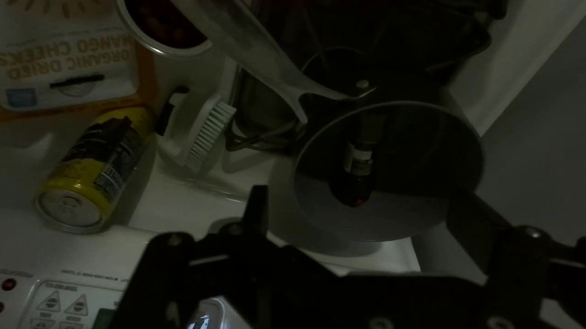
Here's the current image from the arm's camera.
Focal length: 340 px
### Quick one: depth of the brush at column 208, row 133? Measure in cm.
The camera sees the brush at column 208, row 133 at a depth of 35.5 cm.

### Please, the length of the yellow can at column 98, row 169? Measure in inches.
In the real world, the longest dimension of the yellow can at column 98, row 169 is about 5.3 in.

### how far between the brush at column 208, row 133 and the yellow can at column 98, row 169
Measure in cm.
Measured point to point, the brush at column 208, row 133 and the yellow can at column 98, row 169 are 11.0 cm apart.

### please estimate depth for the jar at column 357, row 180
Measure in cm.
The z-distance from the camera to the jar at column 357, row 180 is 36.6 cm.

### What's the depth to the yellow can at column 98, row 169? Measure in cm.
The distance between the lens and the yellow can at column 98, row 169 is 28.5 cm.

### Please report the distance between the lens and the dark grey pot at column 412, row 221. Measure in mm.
The camera sees the dark grey pot at column 412, row 221 at a depth of 371 mm.

